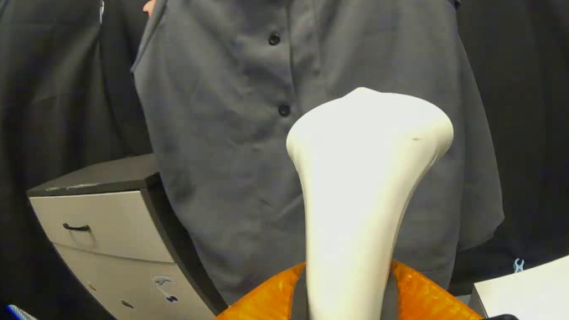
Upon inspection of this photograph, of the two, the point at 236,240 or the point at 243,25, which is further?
the point at 236,240

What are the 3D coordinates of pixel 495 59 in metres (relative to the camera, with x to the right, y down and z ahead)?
(0.735, -0.423, 0.702)

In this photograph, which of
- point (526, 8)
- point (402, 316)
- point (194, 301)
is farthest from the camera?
point (526, 8)

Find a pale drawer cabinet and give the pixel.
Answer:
[116,232]

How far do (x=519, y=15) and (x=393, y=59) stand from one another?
97.7 cm

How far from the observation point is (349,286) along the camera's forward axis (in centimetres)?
9.9

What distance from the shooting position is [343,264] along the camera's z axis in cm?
10.5

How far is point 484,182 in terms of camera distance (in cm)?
29.8

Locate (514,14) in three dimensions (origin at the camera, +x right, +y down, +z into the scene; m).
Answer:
(0.835, -0.653, 0.621)

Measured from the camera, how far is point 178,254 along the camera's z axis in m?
0.424

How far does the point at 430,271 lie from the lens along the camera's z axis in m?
0.307

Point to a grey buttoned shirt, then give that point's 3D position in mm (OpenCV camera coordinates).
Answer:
[304, 90], at (21, -92, 304)

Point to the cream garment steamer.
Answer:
(359, 198)

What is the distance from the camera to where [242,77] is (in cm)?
32.7

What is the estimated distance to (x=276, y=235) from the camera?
0.347m

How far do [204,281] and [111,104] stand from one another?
1.110 meters

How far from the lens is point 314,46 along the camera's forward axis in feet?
0.963

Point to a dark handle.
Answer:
(78, 229)

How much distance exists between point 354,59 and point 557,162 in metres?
1.064

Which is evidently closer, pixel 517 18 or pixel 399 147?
pixel 399 147

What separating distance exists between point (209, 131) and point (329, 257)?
278 mm
